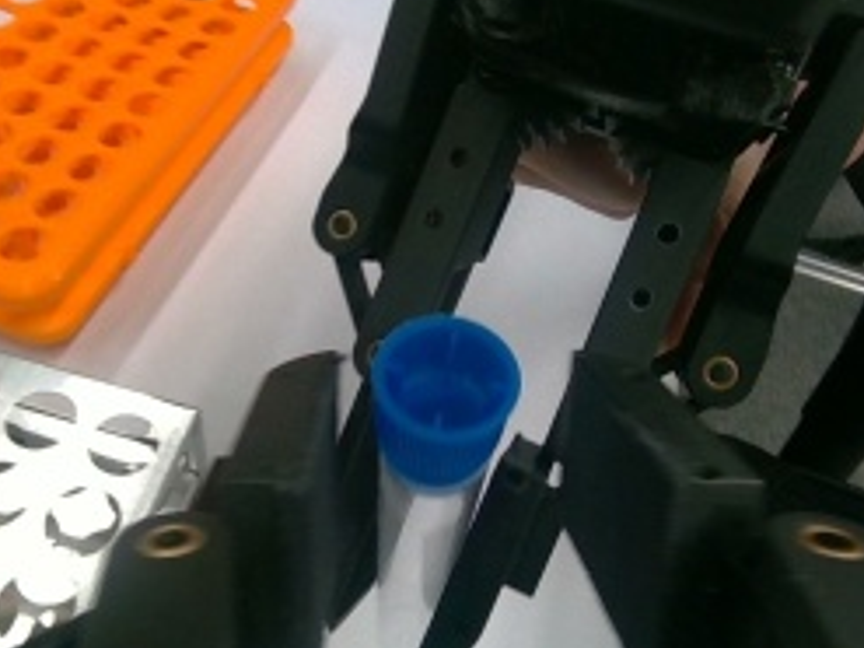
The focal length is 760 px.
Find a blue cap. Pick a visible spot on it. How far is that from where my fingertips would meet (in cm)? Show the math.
Where the fingertips would meet: at (449, 414), depth ≈ 11.4 cm
Blue cap: at (442, 373), depth ≈ 10.5 cm
Forward = object depth - fingertip depth = 10.5 - 11.4 = -0.9 cm
Right of the fingertips ≈ -0.2 cm
Down from the fingertips ≈ -0.6 cm
Total distance = √(forward² + right² + down²) = √((-0.9)² + (-0.2)² + (-0.6)²) = 1.1 cm
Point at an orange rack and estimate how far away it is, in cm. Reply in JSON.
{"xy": [131, 33], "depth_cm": 34.9}
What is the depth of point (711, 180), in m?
0.114
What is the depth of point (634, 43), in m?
0.110
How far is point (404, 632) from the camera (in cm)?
14.4
